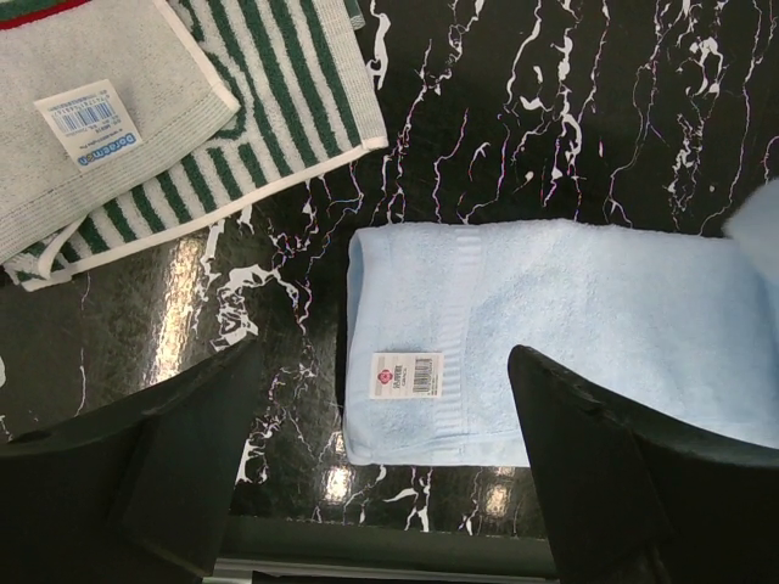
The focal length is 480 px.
Is a right pan the correct fix for the cloth seen at <134, 43> being off-centre? no
To retreat from the cloth seen at <134, 43>, should a gripper at the image's centre head right or left in the picture? right
